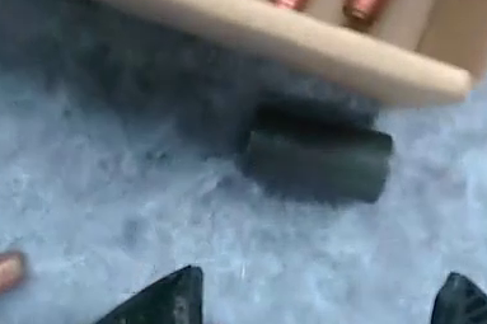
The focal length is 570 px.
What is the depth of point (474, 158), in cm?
14.8
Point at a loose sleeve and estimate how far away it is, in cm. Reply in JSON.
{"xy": [319, 156], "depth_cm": 13.5}
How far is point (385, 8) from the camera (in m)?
0.145
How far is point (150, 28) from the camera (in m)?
0.149
